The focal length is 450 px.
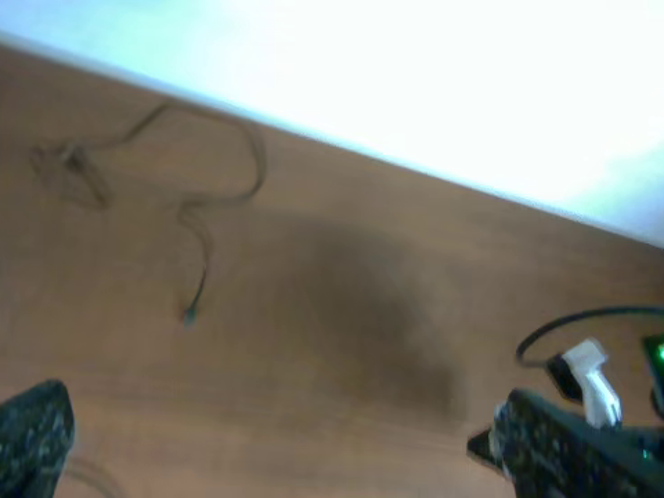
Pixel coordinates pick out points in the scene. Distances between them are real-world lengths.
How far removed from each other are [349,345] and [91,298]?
0.297 meters

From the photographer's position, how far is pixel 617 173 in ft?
2.443

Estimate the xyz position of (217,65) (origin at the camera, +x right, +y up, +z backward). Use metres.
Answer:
(-0.150, 0.241, -0.578)

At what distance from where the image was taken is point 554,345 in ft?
2.268

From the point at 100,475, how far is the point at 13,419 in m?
0.395

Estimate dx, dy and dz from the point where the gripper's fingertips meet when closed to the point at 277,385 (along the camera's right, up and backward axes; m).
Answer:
(-0.052, -0.116, -0.397)

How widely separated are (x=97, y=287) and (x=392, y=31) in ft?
1.458

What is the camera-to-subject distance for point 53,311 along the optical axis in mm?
430

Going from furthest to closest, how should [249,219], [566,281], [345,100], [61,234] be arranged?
1. [566,281]
2. [345,100]
3. [249,219]
4. [61,234]

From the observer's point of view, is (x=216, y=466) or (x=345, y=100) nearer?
(x=216, y=466)

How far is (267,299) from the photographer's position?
53.4 centimetres

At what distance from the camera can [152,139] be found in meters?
0.570

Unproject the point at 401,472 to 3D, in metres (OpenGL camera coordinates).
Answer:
(0.077, -0.249, -0.506)

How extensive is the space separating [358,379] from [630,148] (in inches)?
21.09

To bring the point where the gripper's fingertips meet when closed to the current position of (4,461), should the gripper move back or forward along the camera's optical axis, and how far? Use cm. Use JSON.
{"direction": "back", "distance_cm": 2.6}

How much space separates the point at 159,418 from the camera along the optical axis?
1.403ft

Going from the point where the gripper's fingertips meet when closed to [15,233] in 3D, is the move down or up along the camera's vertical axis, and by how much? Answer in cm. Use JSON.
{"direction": "up", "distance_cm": 5.1}

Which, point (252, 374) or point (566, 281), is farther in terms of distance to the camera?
point (566, 281)

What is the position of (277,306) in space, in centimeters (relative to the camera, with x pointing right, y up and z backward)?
(-6.6, -6.9, -53.5)

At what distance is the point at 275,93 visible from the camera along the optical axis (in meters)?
0.617

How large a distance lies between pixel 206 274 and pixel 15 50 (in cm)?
39.1

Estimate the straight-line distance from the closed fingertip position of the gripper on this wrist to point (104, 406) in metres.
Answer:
0.399

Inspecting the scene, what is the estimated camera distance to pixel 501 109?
63.9cm

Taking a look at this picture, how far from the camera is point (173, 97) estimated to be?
2.016ft

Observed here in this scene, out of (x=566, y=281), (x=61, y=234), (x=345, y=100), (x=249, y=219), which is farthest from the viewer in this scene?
(x=566, y=281)

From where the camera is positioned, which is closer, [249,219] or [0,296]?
[0,296]

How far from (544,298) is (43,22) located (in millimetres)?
800
